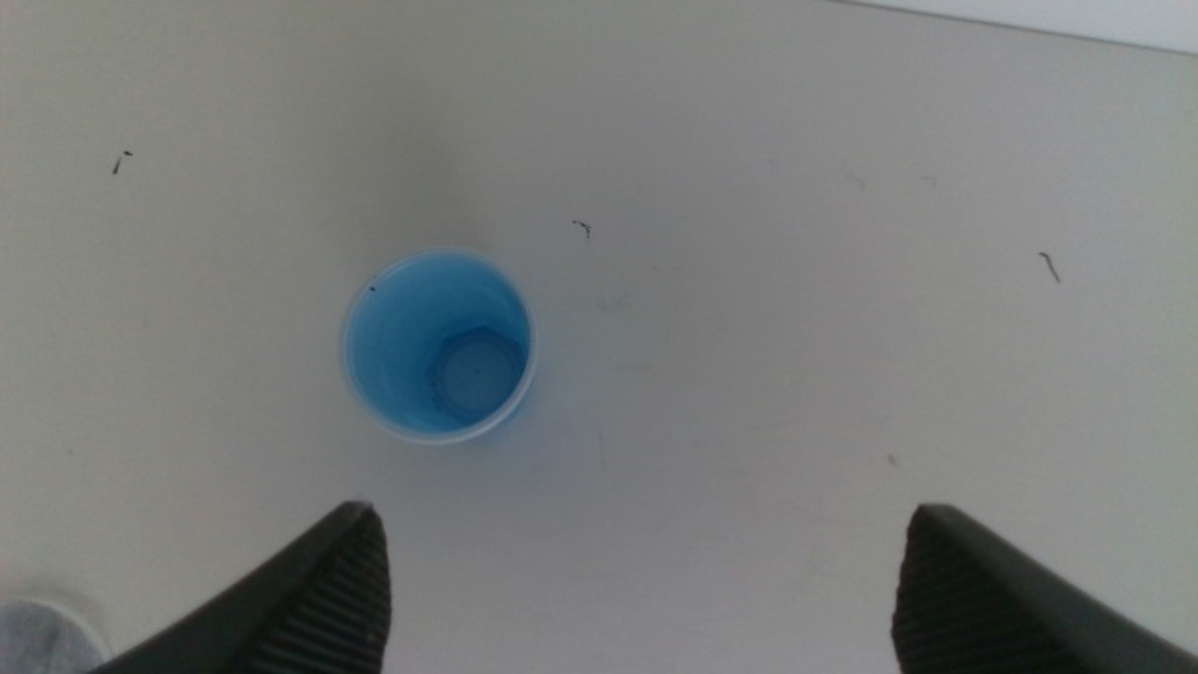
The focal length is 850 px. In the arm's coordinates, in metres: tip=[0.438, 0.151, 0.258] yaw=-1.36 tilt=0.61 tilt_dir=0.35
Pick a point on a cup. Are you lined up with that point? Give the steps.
Cup: at (438, 347)
Spot straight below the gripper: (670, 557)
Gap right in the picture ≈ -0.102 m
Gap up in the picture ≈ 0.089 m
Picture right, in the arm's axes = (cos(yaw), sin(yaw)) = (cos(-1.36), sin(-1.36)) = (0.209, -0.978)
Picture up, in the arm's axes = (-sin(yaw), cos(yaw)) = (0.978, 0.209)
Move = gap right · picture right + gap up · picture up = -0.102 · (0.209, -0.978) + 0.089 · (0.978, 0.209) = (0.066, 0.118) m
New position = tip + move = (0.438, 0.151) + (0.066, 0.118) = (0.504, 0.269) m
Length of the move = √(0.066² + 0.118²) = 0.135 m
Lined up (within 0.02 m)? 0.135 ≥ 0.02, so no
